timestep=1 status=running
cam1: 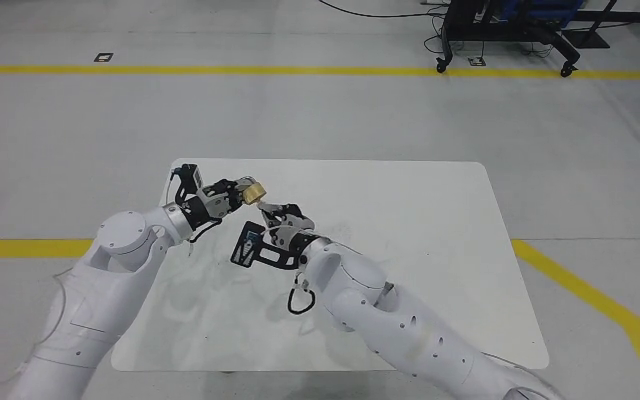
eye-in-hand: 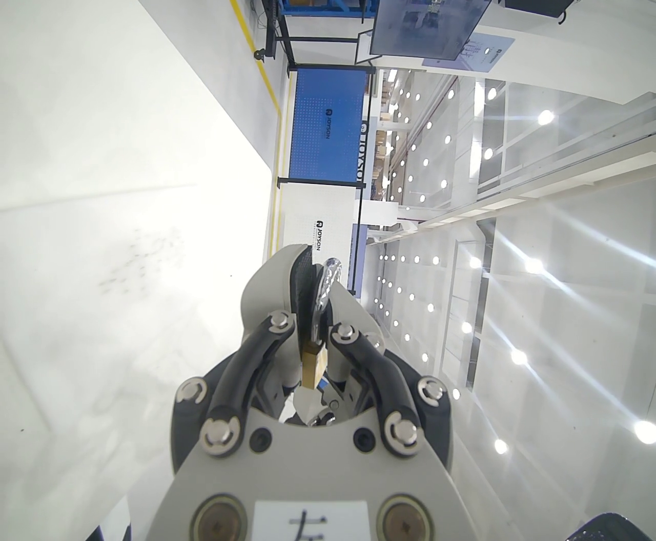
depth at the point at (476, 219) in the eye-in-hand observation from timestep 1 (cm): 750
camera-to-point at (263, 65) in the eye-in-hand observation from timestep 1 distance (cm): 231
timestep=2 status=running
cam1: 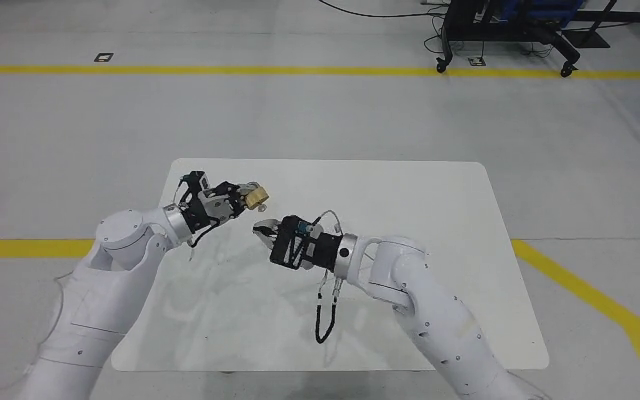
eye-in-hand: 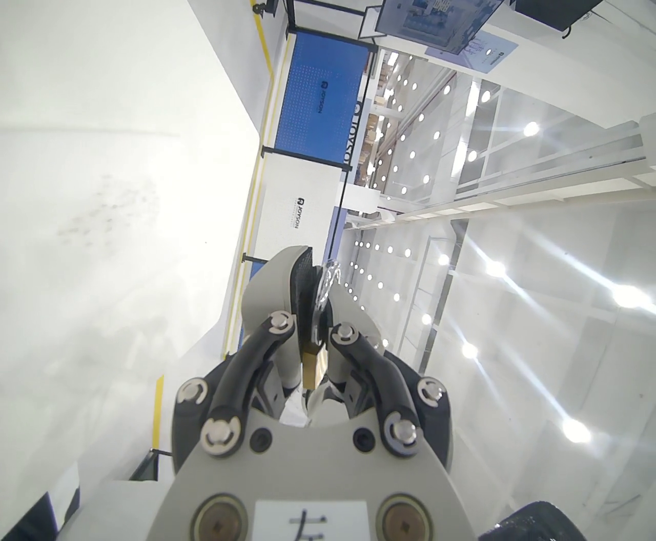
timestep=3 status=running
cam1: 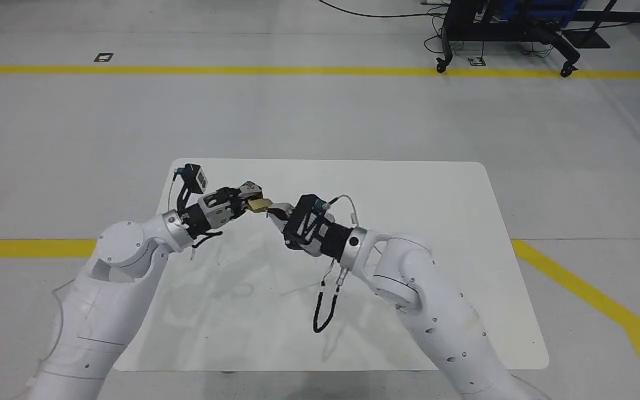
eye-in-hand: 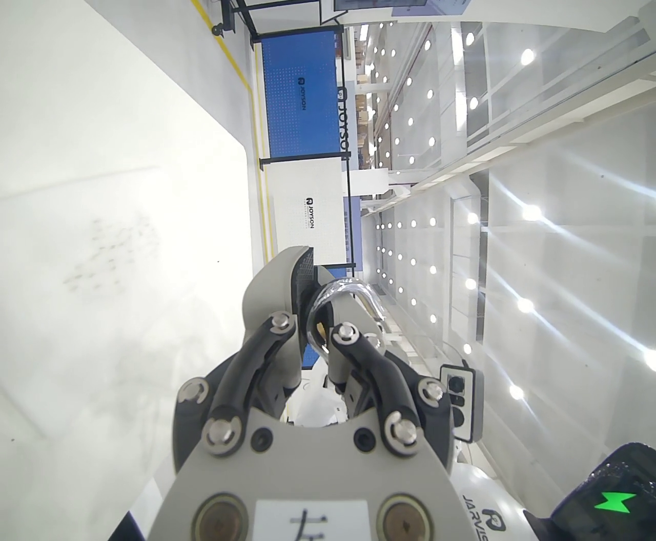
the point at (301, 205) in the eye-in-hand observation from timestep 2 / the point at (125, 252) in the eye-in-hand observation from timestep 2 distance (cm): 314
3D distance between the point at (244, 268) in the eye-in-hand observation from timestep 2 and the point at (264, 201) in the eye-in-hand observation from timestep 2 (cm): 97
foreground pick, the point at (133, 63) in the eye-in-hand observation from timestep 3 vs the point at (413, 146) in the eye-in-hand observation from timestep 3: point at (133, 63) in the eye-in-hand observation from timestep 3
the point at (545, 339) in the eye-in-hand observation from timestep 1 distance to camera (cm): 532
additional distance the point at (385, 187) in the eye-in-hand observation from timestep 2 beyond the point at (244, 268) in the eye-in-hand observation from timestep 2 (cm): 738
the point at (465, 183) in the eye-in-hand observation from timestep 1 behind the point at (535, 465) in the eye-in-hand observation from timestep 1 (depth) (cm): 213
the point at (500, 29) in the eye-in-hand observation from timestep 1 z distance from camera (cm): 223
